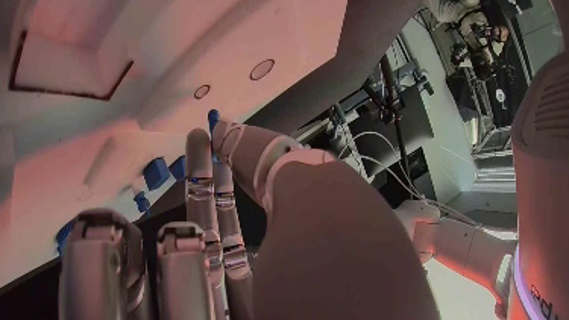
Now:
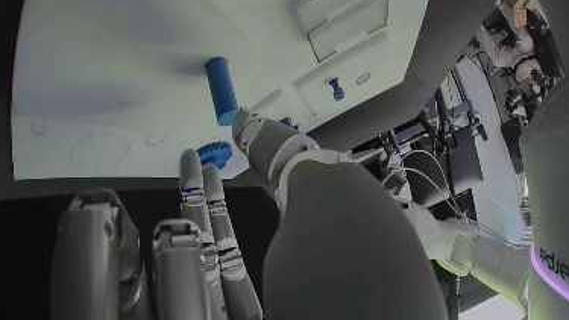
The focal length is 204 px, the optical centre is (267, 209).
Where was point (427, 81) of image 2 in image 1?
[369, 48]
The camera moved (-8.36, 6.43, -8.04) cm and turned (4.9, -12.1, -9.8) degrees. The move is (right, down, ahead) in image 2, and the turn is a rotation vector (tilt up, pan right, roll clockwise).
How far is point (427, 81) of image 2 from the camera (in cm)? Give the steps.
Match in image 1: (369, 48)
Lens distortion: too large to triangulate
Depth ≈ 31.7 cm
